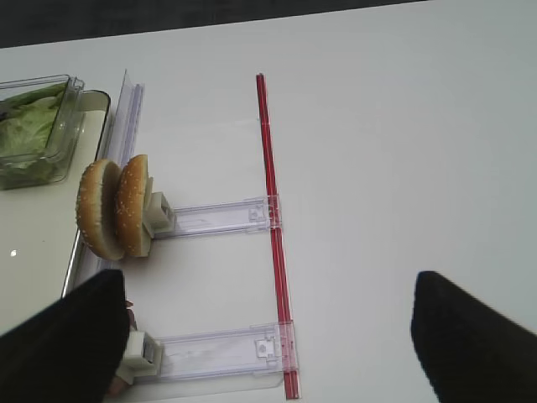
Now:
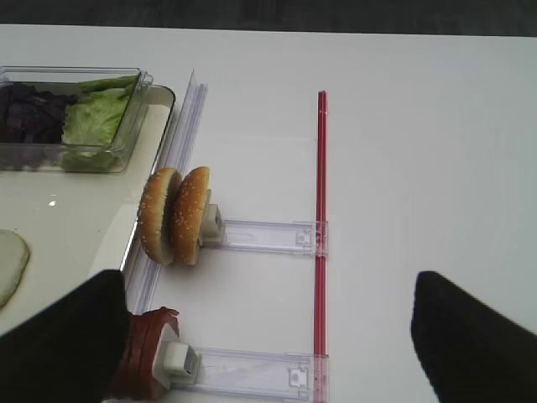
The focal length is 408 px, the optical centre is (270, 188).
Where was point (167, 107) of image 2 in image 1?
[102, 111]
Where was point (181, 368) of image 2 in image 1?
[140, 356]
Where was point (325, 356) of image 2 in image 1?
[291, 321]
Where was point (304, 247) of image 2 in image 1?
[258, 222]
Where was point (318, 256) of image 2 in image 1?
[273, 228]
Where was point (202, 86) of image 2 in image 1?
[138, 86]
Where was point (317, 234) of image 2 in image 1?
[270, 208]
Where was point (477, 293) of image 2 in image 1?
[430, 237]
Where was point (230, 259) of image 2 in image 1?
[184, 247]
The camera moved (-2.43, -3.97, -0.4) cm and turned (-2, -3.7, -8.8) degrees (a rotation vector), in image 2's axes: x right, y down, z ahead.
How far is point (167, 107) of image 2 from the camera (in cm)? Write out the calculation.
In image 1: (102, 111)
Lens distortion: small
Corrected for the turn = (102, 111) rotated by (2, 3.7, 8.8) degrees = (145, 76)
Parallax in y = 76 − 107 = -31 px
Pixels from centre = 76 − 188 = -112 px
Depth = (focal length × move down − pixels from centre × move ahead) ÷ parallax = (408 × (-3.97) − (-112) × (-0.4)) ÷ (-31) = (-1619.76 − 44.8) ÷ (-31) = -1664.56 ÷ (-31) = 53.7 cm
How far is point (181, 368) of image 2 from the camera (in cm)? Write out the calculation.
In image 1: (140, 356)
Lens distortion: small
Corrected for the turn = (140, 356) rotated by (2, 3.7, 8.8) degrees = (148, 317)
Parallax in y = 317 − 368 = -51 px
Pixels from centre = 317 − 188 = 129 px
Depth = (focal length × move down − pixels from centre × move ahead) ÷ parallax = (408 × (-3.97) − 129 × (-0.4)) ÷ (-51) = (-1619.76 − (-51.6)) ÷ (-51) = -1568.16 ÷ (-51) = 30.7 cm
